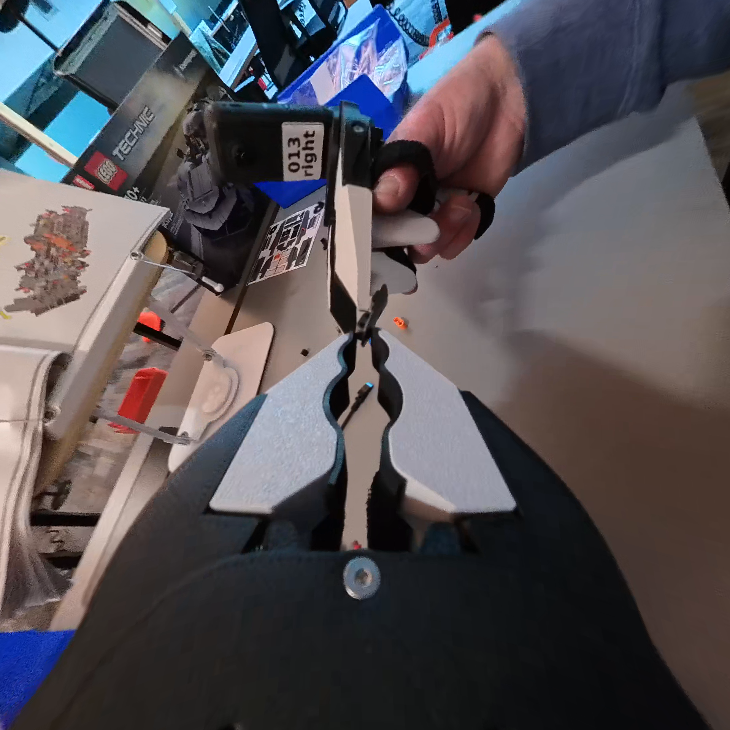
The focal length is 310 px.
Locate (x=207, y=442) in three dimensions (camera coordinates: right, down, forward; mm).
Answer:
(-40, 20, 78)

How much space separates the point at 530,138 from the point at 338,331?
0.243 meters

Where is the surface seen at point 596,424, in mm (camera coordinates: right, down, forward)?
(149, 38, 197)

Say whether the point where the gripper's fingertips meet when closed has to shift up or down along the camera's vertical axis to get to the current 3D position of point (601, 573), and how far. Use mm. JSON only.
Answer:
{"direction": "down", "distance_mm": 52}

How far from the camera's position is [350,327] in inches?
6.17

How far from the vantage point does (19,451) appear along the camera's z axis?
0.249m

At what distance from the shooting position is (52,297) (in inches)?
12.32

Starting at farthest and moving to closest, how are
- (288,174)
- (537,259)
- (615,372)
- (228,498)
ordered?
(537,259), (288,174), (615,372), (228,498)

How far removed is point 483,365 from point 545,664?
231 mm

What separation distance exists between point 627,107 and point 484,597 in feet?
0.966

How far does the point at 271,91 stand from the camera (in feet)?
7.744

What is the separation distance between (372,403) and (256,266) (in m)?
0.422

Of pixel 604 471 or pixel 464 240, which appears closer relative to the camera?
pixel 604 471

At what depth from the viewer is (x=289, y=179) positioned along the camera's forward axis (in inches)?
9.24

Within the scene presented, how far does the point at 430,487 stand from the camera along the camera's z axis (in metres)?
0.067

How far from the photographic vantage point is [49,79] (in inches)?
193.91

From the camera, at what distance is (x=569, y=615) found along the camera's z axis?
1.77 inches

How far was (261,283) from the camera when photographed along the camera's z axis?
1.786 ft

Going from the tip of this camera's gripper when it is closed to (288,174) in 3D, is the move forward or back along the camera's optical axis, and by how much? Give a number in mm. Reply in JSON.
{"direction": "forward", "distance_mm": 80}

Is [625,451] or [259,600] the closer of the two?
[259,600]

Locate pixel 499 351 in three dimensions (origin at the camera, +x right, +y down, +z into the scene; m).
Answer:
(0.111, -0.011, 0.252)

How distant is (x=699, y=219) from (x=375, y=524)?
0.322m

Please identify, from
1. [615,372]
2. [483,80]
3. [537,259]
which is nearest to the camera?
[483,80]

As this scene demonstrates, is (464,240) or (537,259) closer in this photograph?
(464,240)

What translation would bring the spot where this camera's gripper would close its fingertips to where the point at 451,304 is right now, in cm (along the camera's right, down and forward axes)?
(8.4, -4.4, 14.7)

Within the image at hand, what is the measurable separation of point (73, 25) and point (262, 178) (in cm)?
785.7

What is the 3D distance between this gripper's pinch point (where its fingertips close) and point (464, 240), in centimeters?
12.2
